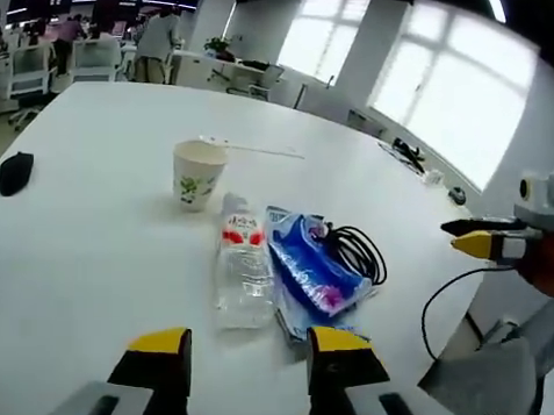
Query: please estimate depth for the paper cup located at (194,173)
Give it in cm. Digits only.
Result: 29.5
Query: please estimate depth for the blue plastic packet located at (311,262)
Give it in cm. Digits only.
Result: 29.2
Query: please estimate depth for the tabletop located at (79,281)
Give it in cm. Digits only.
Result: 20.2
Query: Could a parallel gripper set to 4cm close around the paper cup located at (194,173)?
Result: Nope.
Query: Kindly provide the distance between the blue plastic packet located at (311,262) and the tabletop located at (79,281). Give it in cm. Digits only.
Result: 26.7
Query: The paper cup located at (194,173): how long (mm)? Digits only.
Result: 98
